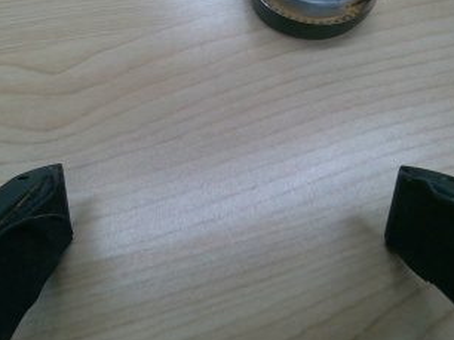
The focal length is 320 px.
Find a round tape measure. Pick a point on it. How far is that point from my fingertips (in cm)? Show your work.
Where the fingertips would meet: pixel (223, 176), depth ≈ 11.2 cm
Round tape measure: pixel (309, 15), depth ≈ 12.1 cm
Forward = object depth - fingertip depth = 12.1 - 11.2 = 0.9 cm
Right of the fingertips ≈ 3.3 cm
Down from the fingertips ≈ -6.0 cm
Total distance = sqrt(forward^2 + right^2 + down^2) = sqrt(0.9^2 + 3.3^2 + (-6.0)^2) = 6.9 cm
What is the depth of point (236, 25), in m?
0.130
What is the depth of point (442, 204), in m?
0.067
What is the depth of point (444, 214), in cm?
6.7
